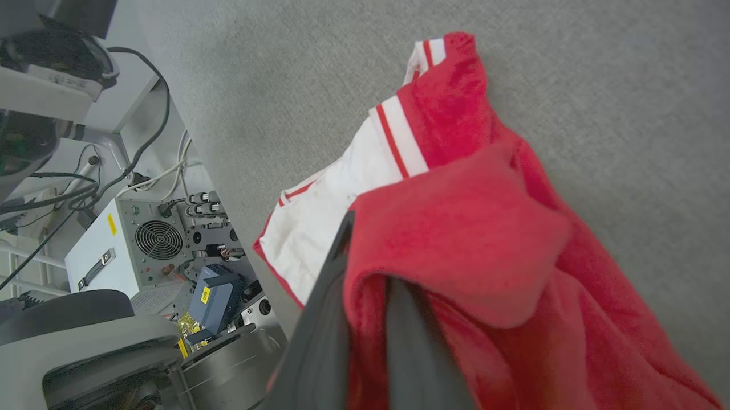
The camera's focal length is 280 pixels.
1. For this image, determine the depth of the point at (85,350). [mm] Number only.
205
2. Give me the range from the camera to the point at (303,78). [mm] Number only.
203
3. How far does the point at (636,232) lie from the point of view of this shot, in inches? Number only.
4.6
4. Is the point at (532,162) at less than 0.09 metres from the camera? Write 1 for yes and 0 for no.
0
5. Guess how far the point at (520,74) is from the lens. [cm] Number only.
14.0
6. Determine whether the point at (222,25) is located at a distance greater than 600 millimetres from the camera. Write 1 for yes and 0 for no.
0
